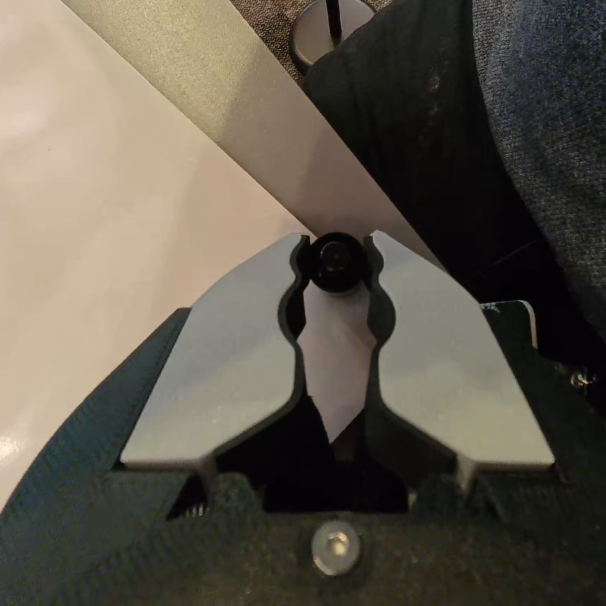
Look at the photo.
depth order the point at (x=293, y=447) vs the point at (x=72, y=310) - farther: The point at (x=72, y=310).
camera range to the point at (x=267, y=455): 2.9 inches.
camera-to-point at (x=41, y=136) distance: 6.7 inches.
the point at (x=315, y=119) distance to camera: 6.0 inches.
distance the point at (x=267, y=455) to the point at (x=72, y=310): 4.8 inches.
dist the point at (x=315, y=119) to the point at (x=2, y=457): 6.6 inches.
spatial distance the point at (x=293, y=447) to the point at (x=584, y=80): 5.8 inches.
the point at (x=2, y=457) vs the point at (x=584, y=80) farther: The point at (x=2, y=457).
